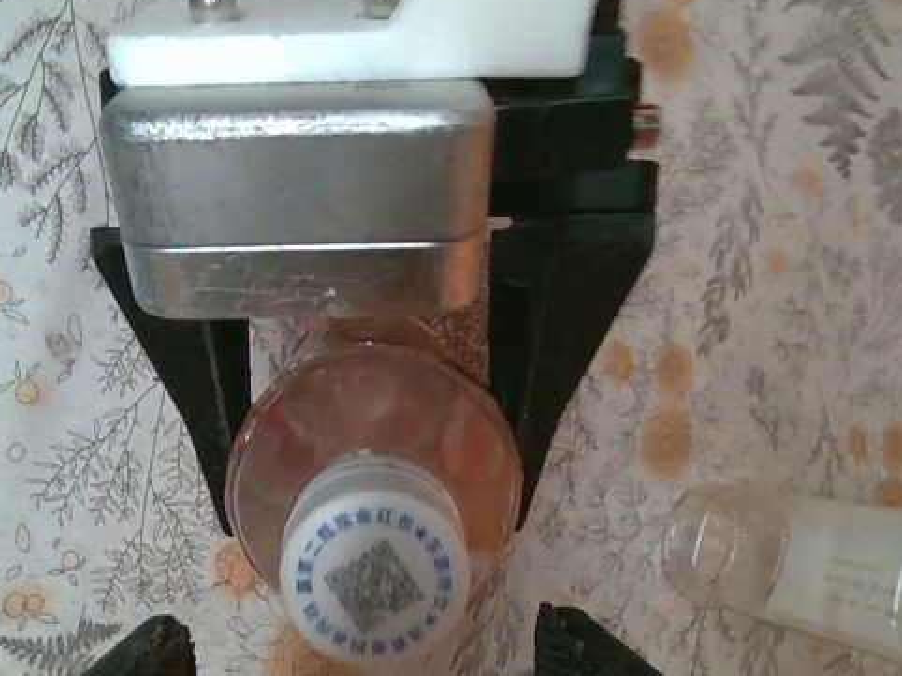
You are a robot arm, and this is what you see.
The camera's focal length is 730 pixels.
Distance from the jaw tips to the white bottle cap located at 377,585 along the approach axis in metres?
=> 0.014
